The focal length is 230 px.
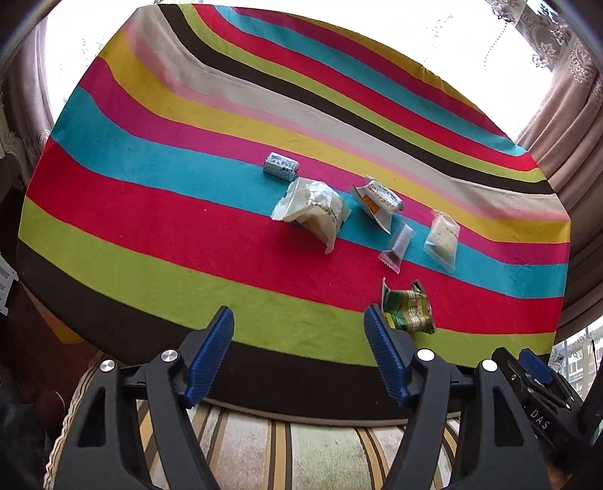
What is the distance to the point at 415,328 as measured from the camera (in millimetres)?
167

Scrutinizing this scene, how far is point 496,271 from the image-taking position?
0.28 m

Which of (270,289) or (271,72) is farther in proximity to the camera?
(271,72)

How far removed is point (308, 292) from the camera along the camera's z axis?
0.18m

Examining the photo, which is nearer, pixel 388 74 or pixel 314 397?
pixel 314 397

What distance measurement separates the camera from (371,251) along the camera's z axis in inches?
8.55

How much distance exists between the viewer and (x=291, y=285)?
0.18 metres

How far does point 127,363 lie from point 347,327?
0.555 feet

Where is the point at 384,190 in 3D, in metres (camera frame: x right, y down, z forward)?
(0.086, -0.063, 0.227)

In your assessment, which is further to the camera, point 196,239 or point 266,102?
point 266,102

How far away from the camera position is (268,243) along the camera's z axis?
191 millimetres

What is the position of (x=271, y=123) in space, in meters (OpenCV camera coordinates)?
(-0.042, -0.170, 0.276)

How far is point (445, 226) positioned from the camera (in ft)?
0.82

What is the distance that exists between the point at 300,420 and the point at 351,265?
134 millimetres

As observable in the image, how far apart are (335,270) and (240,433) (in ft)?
0.48

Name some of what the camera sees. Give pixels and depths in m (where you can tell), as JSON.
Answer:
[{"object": "small blue-white wrapped sweet", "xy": [281, 166], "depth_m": 0.222}, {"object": "striped tablecloth", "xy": [151, 211], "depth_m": 0.173}, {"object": "orange-and-white packet", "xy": [377, 201], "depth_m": 0.218}, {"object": "white wrapped pastry", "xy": [315, 211], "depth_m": 0.184}, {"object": "slim clear-wrapped bar", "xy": [398, 245]}, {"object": "green crinkled snack packet", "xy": [409, 309], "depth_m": 0.176}]

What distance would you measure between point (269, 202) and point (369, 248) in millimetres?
105

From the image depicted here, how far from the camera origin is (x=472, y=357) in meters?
0.19
